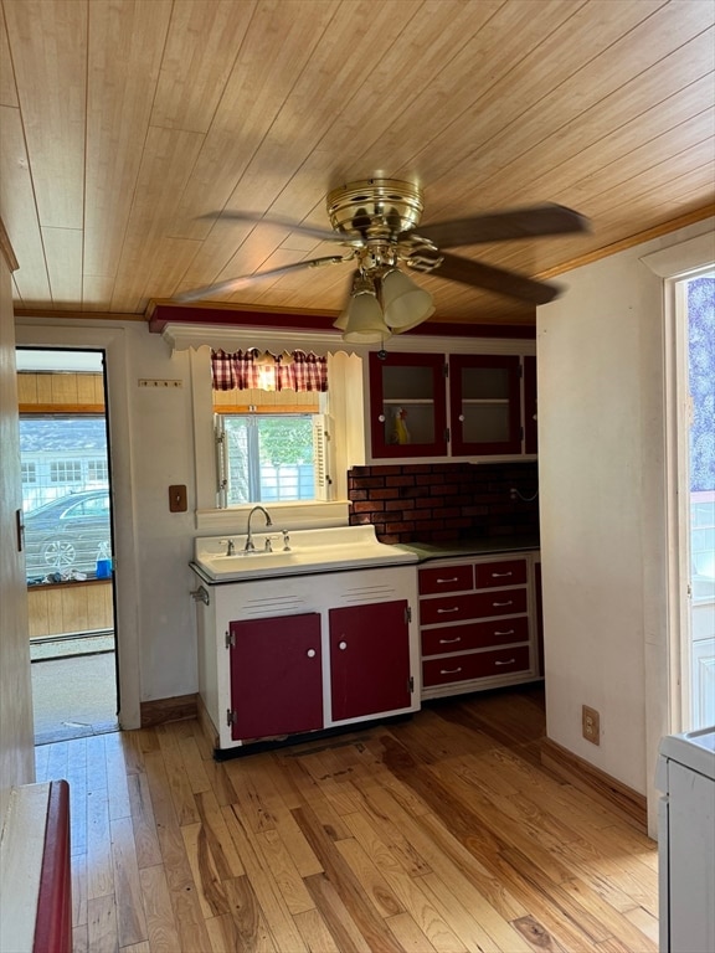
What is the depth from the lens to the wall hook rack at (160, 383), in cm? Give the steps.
Opposite edges: (137, 383), (182, 384)
Actual span across the line of sight ≈ 23.8 cm
Span in pixels = √((182 − 137)² + (384 − 383)²) = 45 px
Focal length ≈ 630 px
Depth = focal length × actual span ÷ span in pixels = 630 × 23.8 ÷ 45 = 333.2 cm
